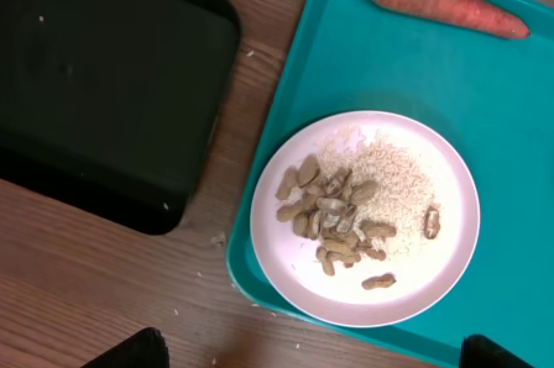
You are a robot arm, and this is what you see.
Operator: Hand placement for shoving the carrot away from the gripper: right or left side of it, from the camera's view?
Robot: Left
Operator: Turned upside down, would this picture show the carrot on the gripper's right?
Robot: No
